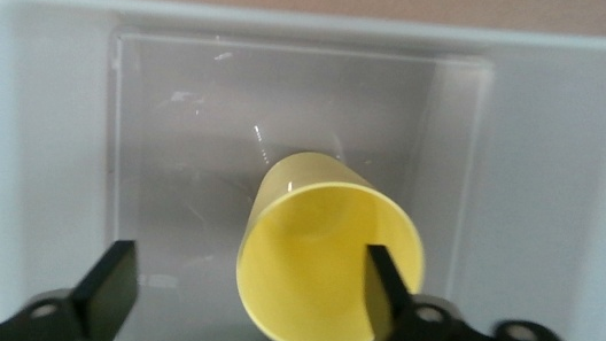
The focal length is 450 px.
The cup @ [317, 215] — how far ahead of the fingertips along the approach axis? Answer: 10.0cm
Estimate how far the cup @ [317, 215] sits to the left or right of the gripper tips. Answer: 3.3cm to the right
